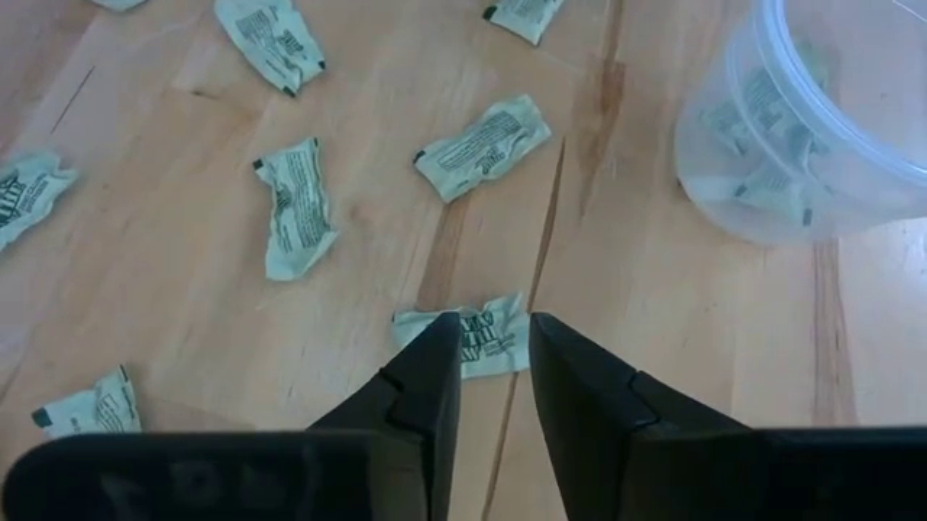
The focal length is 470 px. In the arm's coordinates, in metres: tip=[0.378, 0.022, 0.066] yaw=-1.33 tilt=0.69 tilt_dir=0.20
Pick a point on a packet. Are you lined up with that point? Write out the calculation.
Packet: at (471, 336)
Spot straight below the gripper: (481, 369)
Error right in the picture ≈ -0.003 m
Error up in the picture ≈ 0.012 m
Picture right, in the arm's axes = (cos(yaw), sin(yaw)) = (cos(-1.33), sin(-1.33)) = (0.238, -0.971)
Picture up, in the arm's axes = (-sin(yaw), cos(yaw)) = (0.971, 0.238)
Move = error right × picture right + error up × picture up = -0.003 × (0.238, -0.971) + 0.012 × (0.971, 0.238) = (0.011, 0.006) m
Goal = tip + move = (0.378, 0.022) + (0.011, 0.006) = (0.389, 0.028) m
Length of the move = √(0.011² + 0.006²) = 0.013 m
Lined up (within 0.02 m)? 0.013 < 0.02, so yes
